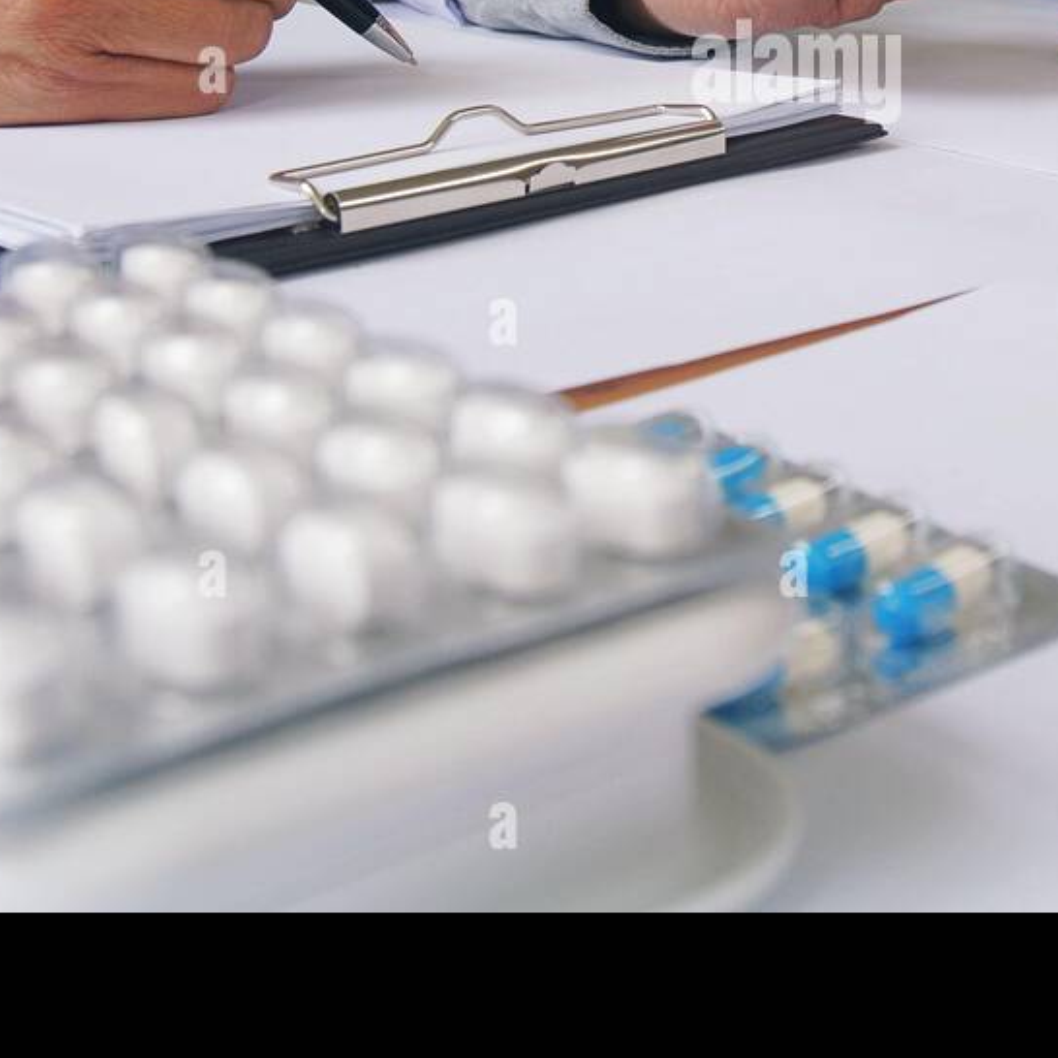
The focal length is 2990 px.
Looking at this photo, what's the depth of the blister pack of blue capsule @ [872, 595]?
A. 23.8cm
B. 43.1cm
C. 7.3cm
D. 13.2cm
B. 43.1cm
Nearer to camera: the surface at [485, 812], or the metal clipboard clip @ [504, 169]?
A. the surface at [485, 812]
B. the metal clipboard clip @ [504, 169]
A. the surface at [485, 812]
Which of the surface at [192, 661] and the surface at [475, 227] is the camera farther from?
A. the surface at [475, 227]
B. the surface at [192, 661]
A. the surface at [475, 227]
